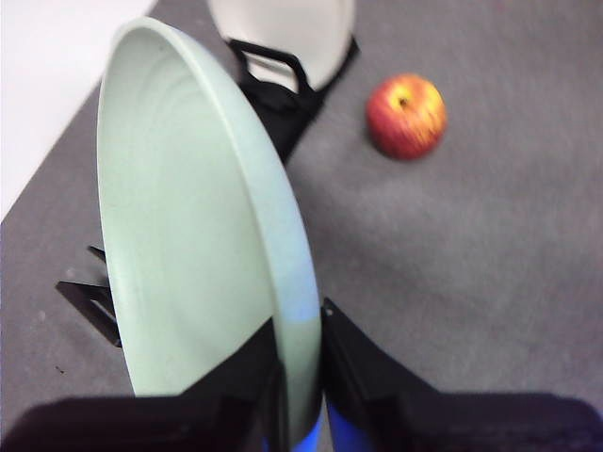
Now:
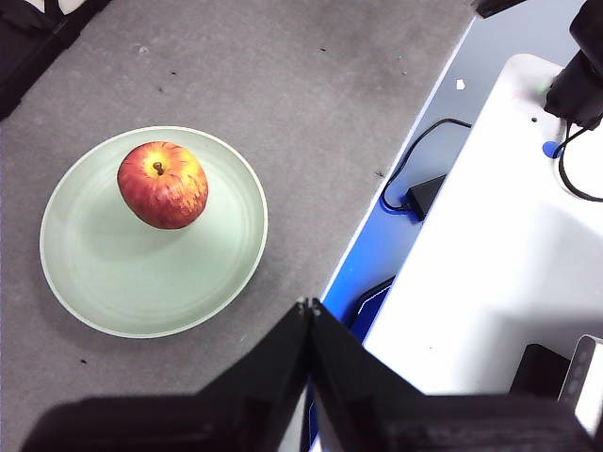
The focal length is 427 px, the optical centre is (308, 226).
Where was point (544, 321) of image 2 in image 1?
out of view
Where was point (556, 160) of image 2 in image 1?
out of view
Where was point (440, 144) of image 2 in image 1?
out of view
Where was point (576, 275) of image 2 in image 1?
out of view
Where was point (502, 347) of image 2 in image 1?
out of view
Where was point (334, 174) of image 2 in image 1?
out of view
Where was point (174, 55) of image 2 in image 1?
hidden
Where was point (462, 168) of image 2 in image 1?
out of view
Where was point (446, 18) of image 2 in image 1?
out of view
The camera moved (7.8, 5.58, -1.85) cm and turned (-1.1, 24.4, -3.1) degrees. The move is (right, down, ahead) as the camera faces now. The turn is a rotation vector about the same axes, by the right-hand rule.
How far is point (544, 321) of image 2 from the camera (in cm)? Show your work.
In image 1: out of view, so can't triangulate
Depth by eye ≈ 38.9 cm
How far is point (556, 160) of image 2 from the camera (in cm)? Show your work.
In image 1: out of view, so can't triangulate
Depth by eye ≈ 44.1 cm
